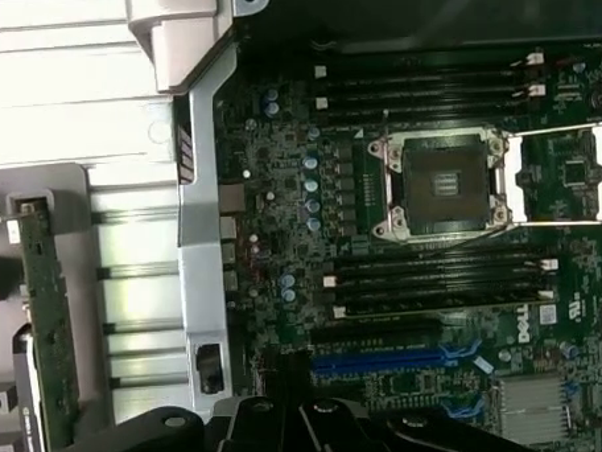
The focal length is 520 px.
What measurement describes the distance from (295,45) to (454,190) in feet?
0.48

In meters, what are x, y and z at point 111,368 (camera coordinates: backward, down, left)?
(-0.362, 0.102, 0.135)

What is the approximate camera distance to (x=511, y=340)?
1.226ft

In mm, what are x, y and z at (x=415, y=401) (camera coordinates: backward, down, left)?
(-370, 121, -78)

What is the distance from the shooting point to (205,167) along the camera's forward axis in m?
0.21

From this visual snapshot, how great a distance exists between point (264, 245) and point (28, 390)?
16.7 centimetres

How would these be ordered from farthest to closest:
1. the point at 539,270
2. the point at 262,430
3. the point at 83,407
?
1. the point at 539,270
2. the point at 83,407
3. the point at 262,430

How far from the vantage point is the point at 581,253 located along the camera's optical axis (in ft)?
1.24

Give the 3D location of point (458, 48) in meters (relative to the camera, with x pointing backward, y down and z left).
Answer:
(-0.356, -0.120, -0.106)

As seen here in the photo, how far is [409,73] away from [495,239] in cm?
12.8

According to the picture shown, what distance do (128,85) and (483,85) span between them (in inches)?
9.62

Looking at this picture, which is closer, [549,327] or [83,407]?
[83,407]

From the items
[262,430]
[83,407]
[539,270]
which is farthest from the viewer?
[539,270]

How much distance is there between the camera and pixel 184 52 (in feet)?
0.65

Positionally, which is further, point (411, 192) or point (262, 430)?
point (411, 192)

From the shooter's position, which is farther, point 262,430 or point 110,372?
point 110,372

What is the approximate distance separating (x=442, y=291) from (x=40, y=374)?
0.850 ft

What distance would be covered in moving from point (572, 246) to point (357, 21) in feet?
0.72

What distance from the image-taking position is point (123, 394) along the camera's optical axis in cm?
36.4

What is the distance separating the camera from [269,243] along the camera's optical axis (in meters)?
0.35

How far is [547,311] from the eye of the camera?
14.81 inches

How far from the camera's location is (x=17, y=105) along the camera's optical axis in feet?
1.14

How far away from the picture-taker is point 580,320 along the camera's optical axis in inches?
14.92
